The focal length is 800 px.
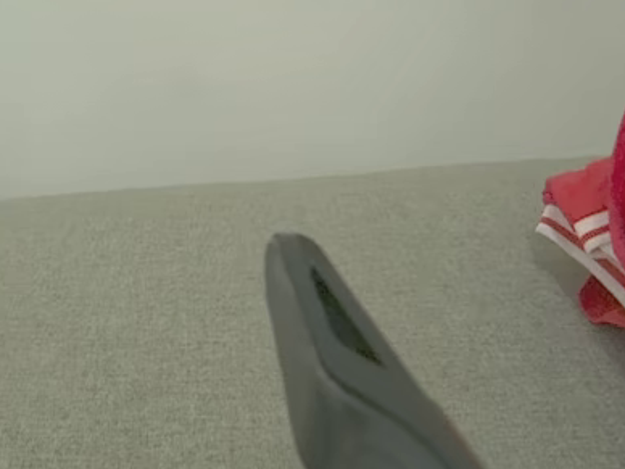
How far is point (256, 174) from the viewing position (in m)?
0.65

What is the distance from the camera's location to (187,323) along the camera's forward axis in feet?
1.05

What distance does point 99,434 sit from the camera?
26.1 centimetres

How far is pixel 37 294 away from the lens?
33.4cm

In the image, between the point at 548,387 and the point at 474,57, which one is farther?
the point at 474,57

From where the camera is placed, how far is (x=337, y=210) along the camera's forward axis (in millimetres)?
415

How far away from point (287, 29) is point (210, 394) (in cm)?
37.7

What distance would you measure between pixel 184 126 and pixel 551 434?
411 mm

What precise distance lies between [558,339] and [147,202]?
0.712 feet

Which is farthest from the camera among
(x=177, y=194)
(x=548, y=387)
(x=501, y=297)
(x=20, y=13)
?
(x=20, y=13)

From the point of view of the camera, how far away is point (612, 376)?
0.993ft

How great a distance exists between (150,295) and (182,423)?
8.3 cm

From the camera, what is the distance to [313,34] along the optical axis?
59.9 centimetres

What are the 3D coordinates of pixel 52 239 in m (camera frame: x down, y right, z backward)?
(0.002, -0.132, -0.388)

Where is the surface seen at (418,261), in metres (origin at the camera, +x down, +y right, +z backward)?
(0.012, 0.045, -0.369)

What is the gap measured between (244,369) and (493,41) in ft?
1.35

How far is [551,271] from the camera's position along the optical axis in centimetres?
36.5

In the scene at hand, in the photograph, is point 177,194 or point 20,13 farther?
point 20,13

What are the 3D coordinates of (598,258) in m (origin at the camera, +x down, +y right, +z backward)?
(0.009, 0.103, -0.322)

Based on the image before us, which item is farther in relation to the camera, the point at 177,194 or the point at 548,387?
the point at 177,194

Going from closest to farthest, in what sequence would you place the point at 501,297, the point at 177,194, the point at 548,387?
the point at 548,387 → the point at 501,297 → the point at 177,194

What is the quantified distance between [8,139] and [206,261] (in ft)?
1.03

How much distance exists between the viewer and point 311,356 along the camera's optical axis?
0.295 feet
